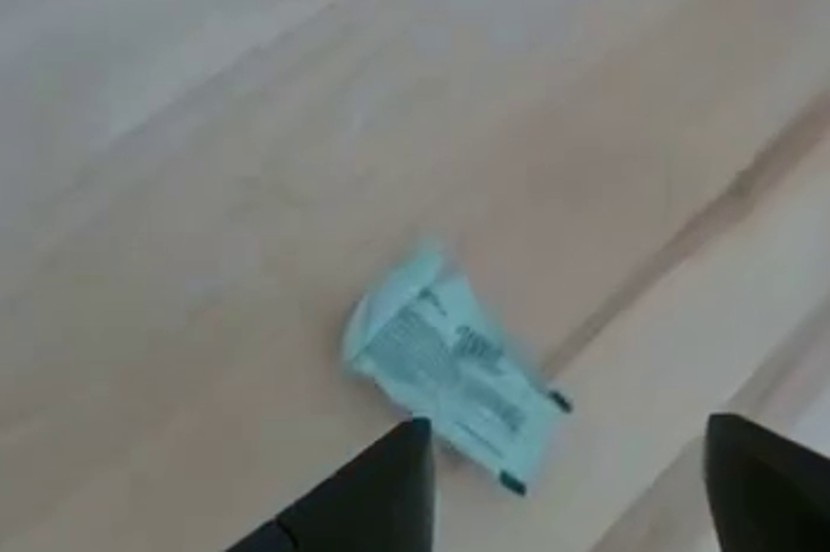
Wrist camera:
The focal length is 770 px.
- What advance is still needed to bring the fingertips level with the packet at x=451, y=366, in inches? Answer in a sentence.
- Only counting the approach direction, the packet at x=451, y=366 is forward of the fingertip plane by 2.5 inches.
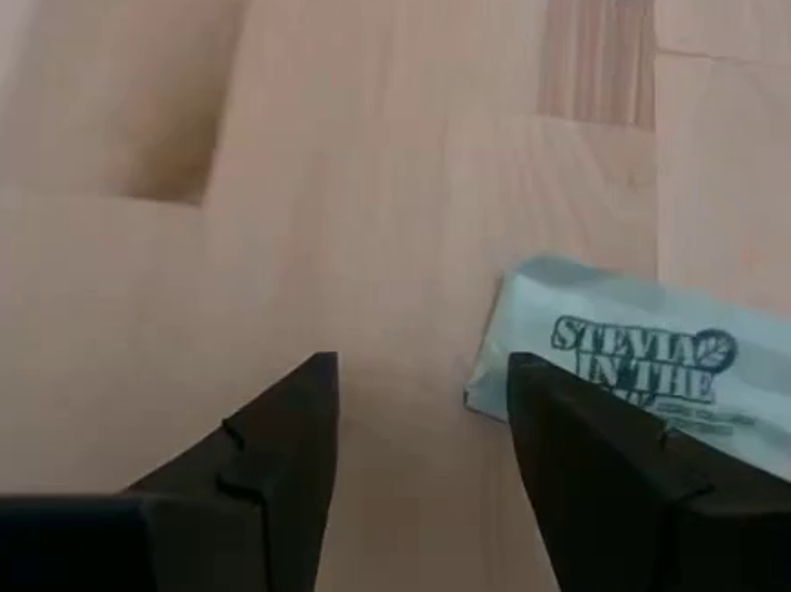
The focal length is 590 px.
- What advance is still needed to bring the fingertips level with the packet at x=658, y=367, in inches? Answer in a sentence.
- Only counting the approach direction, the packet at x=658, y=367 is forward of the fingertip plane by 0.3 inches.
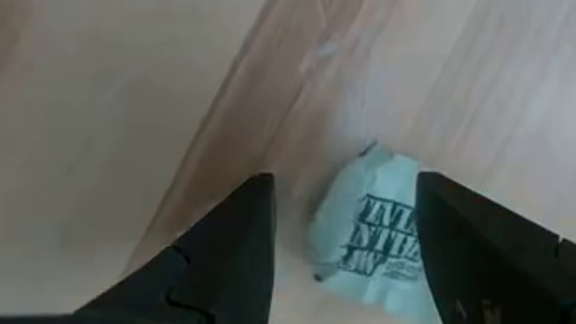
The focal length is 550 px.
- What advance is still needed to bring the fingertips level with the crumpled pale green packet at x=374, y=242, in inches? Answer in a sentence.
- Only counting the approach direction, the crumpled pale green packet at x=374, y=242 is forward of the fingertip plane by 0.3 inches.
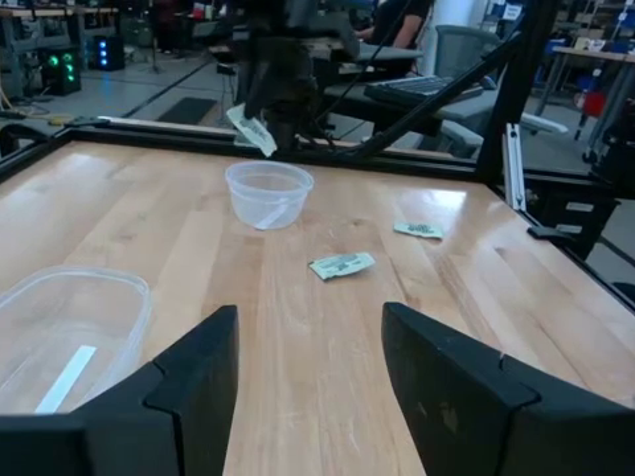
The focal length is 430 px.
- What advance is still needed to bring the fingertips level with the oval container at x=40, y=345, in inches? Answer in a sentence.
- Only counting the approach direction, the oval container at x=40, y=345 is forward of the fingertip plane by 6.8 inches.
